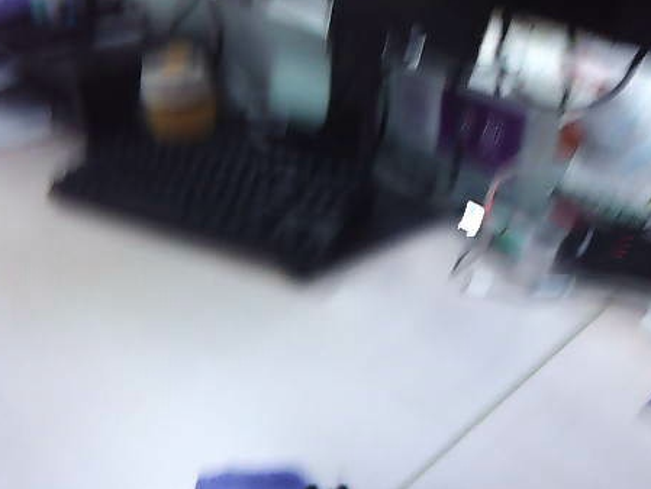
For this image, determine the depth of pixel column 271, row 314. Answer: Approximately 64.1 cm
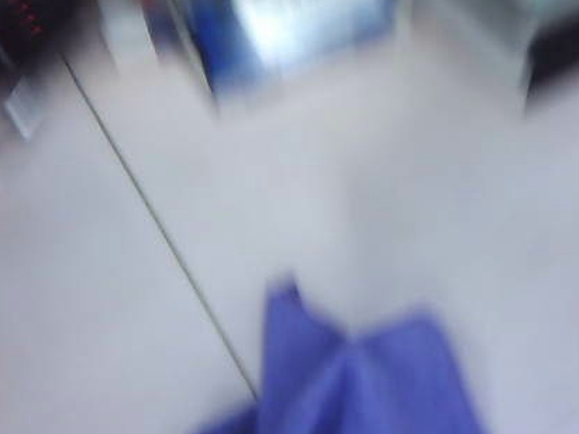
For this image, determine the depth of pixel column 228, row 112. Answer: Approximately 57.9 cm
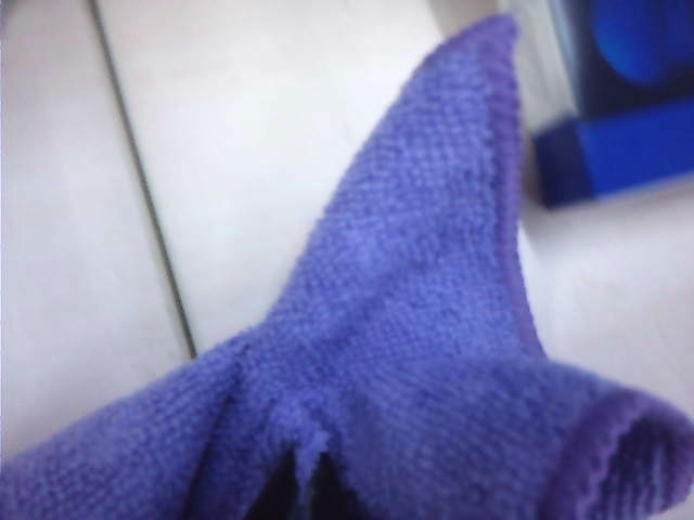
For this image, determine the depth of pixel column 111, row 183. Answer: Approximately 11.5 cm
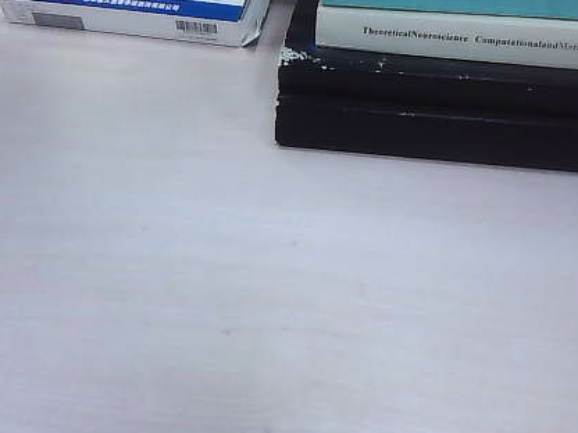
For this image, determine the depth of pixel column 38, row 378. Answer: Approximately 24.2 cm
